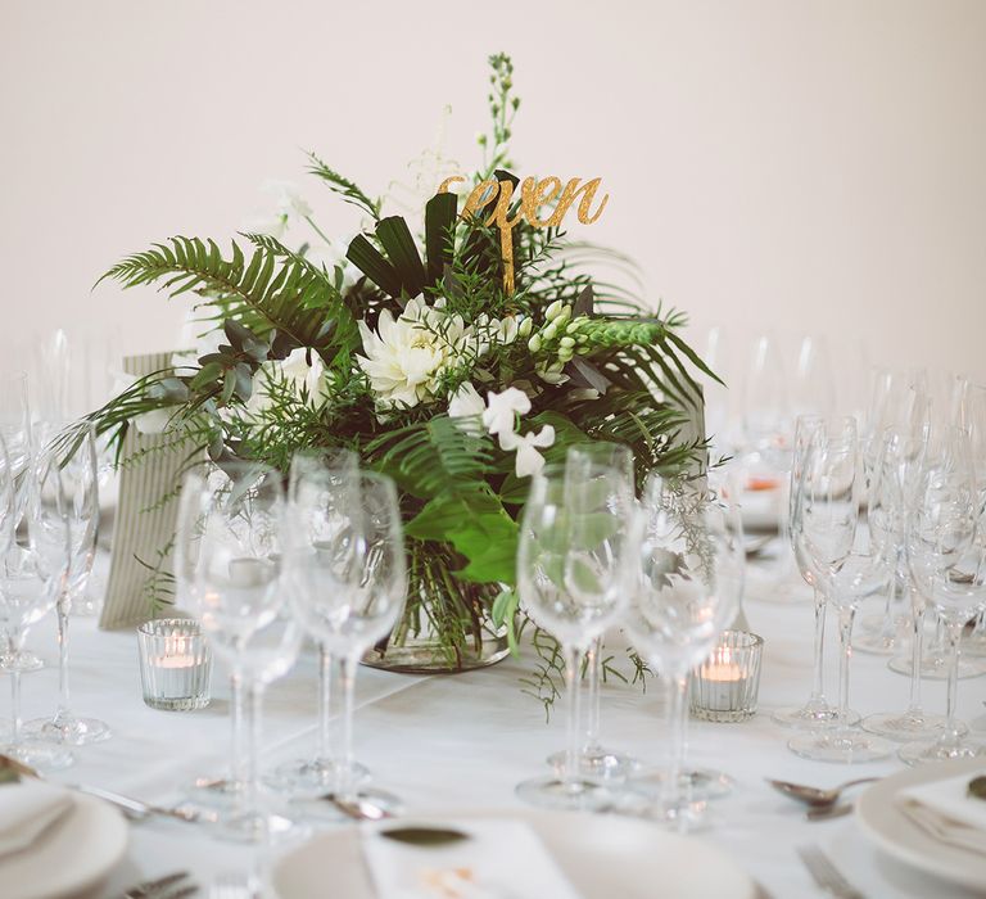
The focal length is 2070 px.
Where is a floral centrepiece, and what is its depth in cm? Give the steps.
Pixel: (419, 374)
Edges: (105, 276), (701, 446)
Apparent size = sqrt((701 - 105)^2 + (446 - 276)^2) = 620 px
Real size ≈ 47.0 cm
Depth = focal length * real size / apparent size = 2070 * 47.0 / 620 = 156.9 cm
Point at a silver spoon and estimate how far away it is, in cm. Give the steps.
Pixel: (815, 791)
Edges: (774, 789), (878, 778)
Apparent size = sqrt((878 - 774)^2 + (789 - 778)^2) = 105 px
Real size ≈ 6.5 cm
Depth = focal length * real size / apparent size = 2070 * 6.5 / 105 = 128.1 cm
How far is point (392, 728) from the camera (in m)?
1.44
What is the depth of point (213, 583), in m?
1.24
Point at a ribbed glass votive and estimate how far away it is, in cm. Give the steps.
Pixel: (728, 678)
Edges: (710, 719), (749, 633)
Apparent size = sqrt((749 - 710)^2 + (719 - 633)^2) = 94 px
Real size ≈ 6.7 cm
Depth = focal length * real size / apparent size = 2070 * 6.7 / 94 = 147.5 cm
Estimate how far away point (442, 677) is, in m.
1.56
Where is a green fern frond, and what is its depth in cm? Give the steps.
Pixel: (238, 285)
Edges: (127, 257), (330, 303)
Apparent size = sqrt((330 - 127)^2 + (303 - 257)^2) = 208 px
Real size ≈ 16.1 cm
Depth = focal length * real size / apparent size = 2070 * 16.1 / 208 = 160.2 cm
